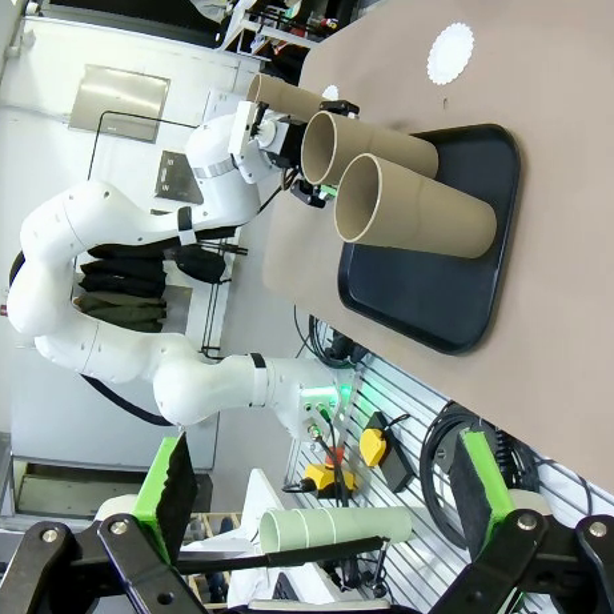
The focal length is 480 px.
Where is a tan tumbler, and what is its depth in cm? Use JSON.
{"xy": [389, 205], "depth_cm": 41.4}
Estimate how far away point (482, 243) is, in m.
0.486
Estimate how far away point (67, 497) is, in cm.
440.6
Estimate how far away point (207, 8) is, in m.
3.455
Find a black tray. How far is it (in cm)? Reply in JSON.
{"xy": [436, 299], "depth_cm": 57.0}
